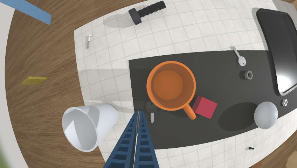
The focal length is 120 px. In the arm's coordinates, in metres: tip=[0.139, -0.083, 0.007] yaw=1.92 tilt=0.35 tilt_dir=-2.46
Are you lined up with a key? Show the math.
Key: at (151, 109)
Spot straight below the gripper: (149, 101)
Error right in the picture ~ 0.006 m
Error up in the picture ~ -0.017 m
Picture right, in the arm's axes = (cos(yaw), sin(yaw)) = (cos(1.92), sin(1.92)) = (-0.342, 0.940)
Picture up, in the arm's axes = (-sin(yaw), cos(yaw)) = (-0.940, -0.342)
Move = error right * picture right + error up * picture up = 0.006 * (-0.342, 0.940) + (-0.017) * (-0.940, -0.342) = (0.014, 0.011) m
Goal = tip + move = (0.139, -0.083) + (0.014, 0.011) = (0.153, -0.072) m
Distance to move = sqrt(0.014**2 + 0.011**2) = 0.018 m
Lined up (within 0.02 m)? 0.018 < 0.02, so yes
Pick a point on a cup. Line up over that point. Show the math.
Cup: at (84, 127)
Spot straight below the gripper: (149, 101)
Error right in the picture ~ -0.118 m
Error up in the picture ~ -0.050 m
Picture right, in the arm's axes = (cos(yaw), sin(yaw)) = (cos(1.92), sin(1.92)) = (-0.342, 0.940)
Picture up, in the arm's axes = (-sin(yaw), cos(yaw)) = (-0.940, -0.342)
Move = error right * picture right + error up * picture up = -0.118 * (-0.342, 0.940) + (-0.050) * (-0.940, -0.342) = (0.087, -0.094) m
Goal = tip + move = (0.139, -0.083) + (0.087, -0.094) = (0.226, -0.177) m
Distance to move = sqrt(0.087**2 + (-0.094)**2) = 0.128 m
Lined up before the move (within 0.02 m)? 0.128 >= 0.02, so no
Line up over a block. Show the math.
Block: at (204, 107)
Spot straight below the gripper: (149, 101)
Error right in the picture ~ 0.107 m
Error up in the picture ~ -0.006 m
Picture right, in the arm's axes = (cos(yaw), sin(yaw)) = (cos(1.92), sin(1.92)) = (-0.342, 0.940)
Picture up, in the arm's axes = (-sin(yaw), cos(yaw)) = (-0.940, -0.342)
Move = error right * picture right + error up * picture up = 0.107 * (-0.342, 0.940) + (-0.006) * (-0.940, -0.342) = (-0.031, 0.103) m
Goal = tip + move = (0.139, -0.083) + (-0.031, 0.103) = (0.108, 0.020) m
Distance to move = sqrt((-0.031)**2 + 0.103**2) = 0.108 m
Lined up before the move (within 0.02 m)? 0.108 >= 0.02, so no
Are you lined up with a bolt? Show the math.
Bolt: at (145, 11)
Spot straight below the gripper: (149, 101)
Error right in the picture ~ -0.008 m
Error up in the picture ~ 0.189 m
Picture right, in the arm's axes = (cos(yaw), sin(yaw)) = (cos(1.92), sin(1.92)) = (-0.342, 0.940)
Picture up, in the arm's axes = (-sin(yaw), cos(yaw)) = (-0.940, -0.342)
Move = error right * picture right + error up * picture up = -0.008 * (-0.342, 0.940) + 0.189 * (-0.940, -0.342) = (-0.175, -0.072) m
Goal = tip + move = (0.139, -0.083) + (-0.175, -0.072) = (-0.036, -0.155) m
Distance to move = sqrt((-0.175)**2 + (-0.072)**2) = 0.189 m
Lined up (within 0.02 m)? 0.189 >= 0.02, so no
